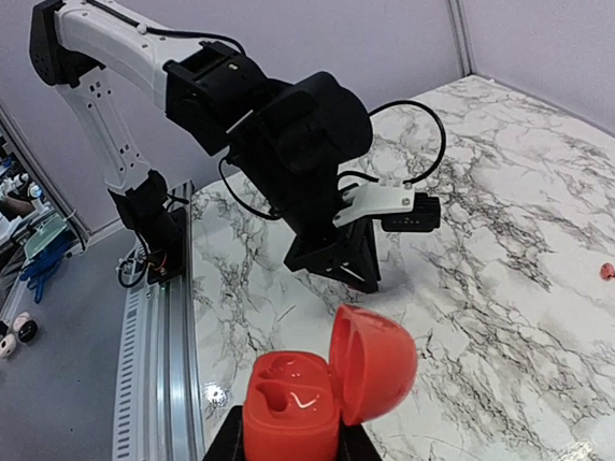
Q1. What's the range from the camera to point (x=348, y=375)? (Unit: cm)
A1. 7 centimetres

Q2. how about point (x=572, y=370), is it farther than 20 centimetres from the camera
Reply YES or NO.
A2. YES

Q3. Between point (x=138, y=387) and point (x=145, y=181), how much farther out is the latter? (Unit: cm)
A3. 12 centimetres

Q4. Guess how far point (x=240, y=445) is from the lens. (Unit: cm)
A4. 7 centimetres

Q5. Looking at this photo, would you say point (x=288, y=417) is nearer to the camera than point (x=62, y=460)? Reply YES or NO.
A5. YES

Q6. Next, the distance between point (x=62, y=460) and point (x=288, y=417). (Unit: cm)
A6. 48 centimetres

